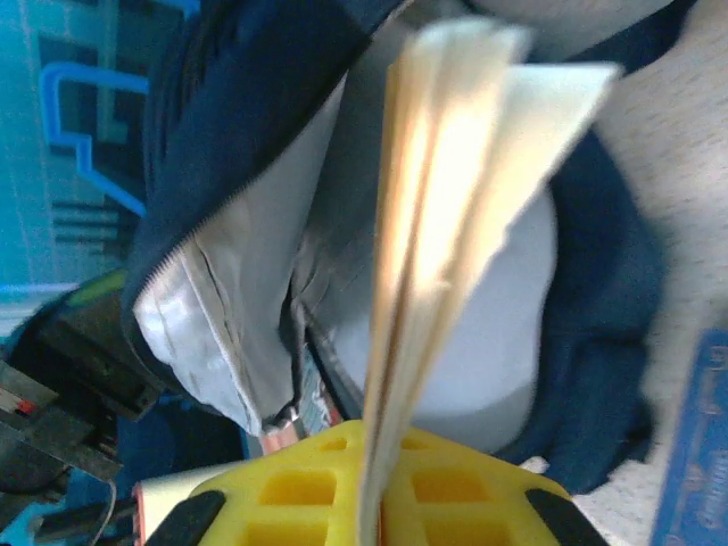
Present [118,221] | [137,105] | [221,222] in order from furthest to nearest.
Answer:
1. [118,221]
2. [137,105]
3. [221,222]

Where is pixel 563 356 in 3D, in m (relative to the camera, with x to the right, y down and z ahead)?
(0.095, 0.038, 0.212)

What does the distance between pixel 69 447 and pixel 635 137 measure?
31.2 centimetres

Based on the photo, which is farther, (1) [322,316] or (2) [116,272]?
(1) [322,316]

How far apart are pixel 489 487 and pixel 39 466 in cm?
22.5

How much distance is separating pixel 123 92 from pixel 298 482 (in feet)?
1.936

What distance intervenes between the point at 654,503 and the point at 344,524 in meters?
0.252

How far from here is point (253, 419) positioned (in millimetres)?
221

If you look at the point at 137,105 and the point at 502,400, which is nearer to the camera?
the point at 502,400

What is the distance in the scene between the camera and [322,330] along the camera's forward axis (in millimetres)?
390

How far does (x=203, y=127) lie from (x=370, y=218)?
7.69 inches

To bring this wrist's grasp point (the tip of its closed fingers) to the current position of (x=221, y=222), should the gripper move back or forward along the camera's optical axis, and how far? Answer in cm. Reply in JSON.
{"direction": "forward", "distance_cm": 9.8}

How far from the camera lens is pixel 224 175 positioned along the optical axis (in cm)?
16.1

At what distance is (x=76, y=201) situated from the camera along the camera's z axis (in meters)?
0.652

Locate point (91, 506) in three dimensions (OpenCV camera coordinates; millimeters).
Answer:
(-371, 311, 597)

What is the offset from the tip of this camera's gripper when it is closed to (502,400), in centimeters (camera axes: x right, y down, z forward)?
(6.8, 2.9, 13.4)

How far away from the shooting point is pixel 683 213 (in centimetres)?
22.0

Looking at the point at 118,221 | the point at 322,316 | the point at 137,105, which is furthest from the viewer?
the point at 118,221

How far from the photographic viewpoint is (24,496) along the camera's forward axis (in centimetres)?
20.3

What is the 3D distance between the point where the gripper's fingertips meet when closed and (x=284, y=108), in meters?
0.119

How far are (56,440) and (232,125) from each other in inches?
5.83

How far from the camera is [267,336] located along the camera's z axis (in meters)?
0.237

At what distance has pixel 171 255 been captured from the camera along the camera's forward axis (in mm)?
164

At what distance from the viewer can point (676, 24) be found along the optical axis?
0.724ft

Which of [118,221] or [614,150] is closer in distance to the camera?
[614,150]

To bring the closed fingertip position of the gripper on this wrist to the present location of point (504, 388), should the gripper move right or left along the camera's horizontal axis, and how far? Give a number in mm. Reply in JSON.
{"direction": "right", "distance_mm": 69}

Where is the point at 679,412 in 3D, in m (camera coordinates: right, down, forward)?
(0.159, 0.068, 0.223)
